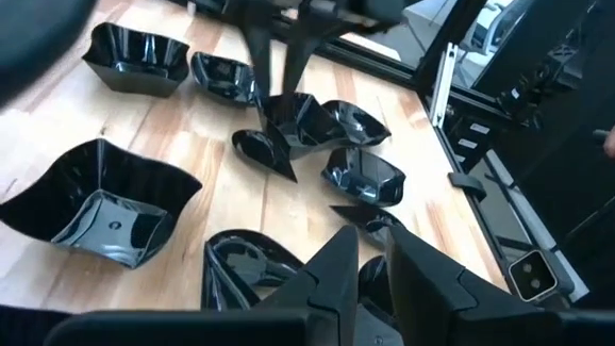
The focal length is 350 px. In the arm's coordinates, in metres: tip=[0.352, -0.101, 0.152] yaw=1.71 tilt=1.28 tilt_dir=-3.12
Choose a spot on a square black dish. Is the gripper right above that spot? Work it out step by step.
Square black dish: pixel (102, 206)
Where the gripper would land: below the image
Gap right in the image ≈ -0.146 m
Gap up in the image ≈ 0.114 m
Image right, in the arm's axes = (cos(yaw), sin(yaw)) = (cos(1.71), sin(1.71)) = (-0.139, 0.990)
Image up, in the arm's axes = (-sin(yaw), cos(yaw)) = (-0.990, -0.139)
Move = gap right · image right + gap up · image up = -0.146 · (-0.139, 0.990) + 0.114 · (-0.990, -0.139) = (-0.093, -0.160) m
Target = tip + move = (0.352, -0.101) + (-0.093, -0.160) = (0.259, -0.261) m
Length of the move = √((-0.093)² + (-0.160)²) = 0.185 m
Lined up (within 0.02 m)? 0.185 ≥ 0.02, so no
